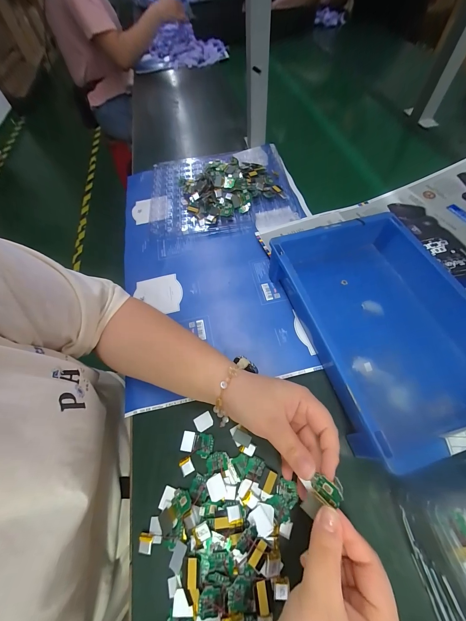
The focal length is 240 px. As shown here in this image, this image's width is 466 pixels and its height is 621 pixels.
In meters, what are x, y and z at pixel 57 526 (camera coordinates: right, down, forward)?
(-0.138, 0.170, 0.192)

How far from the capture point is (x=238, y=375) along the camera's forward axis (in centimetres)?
26.6

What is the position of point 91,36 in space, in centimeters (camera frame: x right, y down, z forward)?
(-55.2, -106.4, 94.8)

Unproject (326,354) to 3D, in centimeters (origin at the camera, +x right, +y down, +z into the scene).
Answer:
(12.6, 6.0, 33.0)

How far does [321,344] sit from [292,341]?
4.0 centimetres

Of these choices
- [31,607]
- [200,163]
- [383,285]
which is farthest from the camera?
[200,163]

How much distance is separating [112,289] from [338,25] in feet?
6.534

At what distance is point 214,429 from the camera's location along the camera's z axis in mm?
302

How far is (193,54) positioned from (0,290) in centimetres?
128.6

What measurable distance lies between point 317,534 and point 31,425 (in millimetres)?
234

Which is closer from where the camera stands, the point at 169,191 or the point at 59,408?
the point at 59,408

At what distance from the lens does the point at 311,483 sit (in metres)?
0.204

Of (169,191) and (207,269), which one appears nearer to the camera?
(207,269)

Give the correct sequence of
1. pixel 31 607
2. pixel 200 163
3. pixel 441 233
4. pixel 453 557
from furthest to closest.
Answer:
pixel 200 163 → pixel 441 233 → pixel 453 557 → pixel 31 607

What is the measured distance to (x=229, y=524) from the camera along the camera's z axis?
0.799 ft

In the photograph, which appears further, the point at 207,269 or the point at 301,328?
the point at 207,269

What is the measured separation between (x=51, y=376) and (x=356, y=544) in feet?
0.940

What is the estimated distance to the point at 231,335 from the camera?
1.183 ft

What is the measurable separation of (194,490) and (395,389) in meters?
0.261

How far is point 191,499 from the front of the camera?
265 millimetres

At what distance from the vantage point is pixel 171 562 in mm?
241

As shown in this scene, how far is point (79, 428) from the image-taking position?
9.20 inches

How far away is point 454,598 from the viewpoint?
0.194m
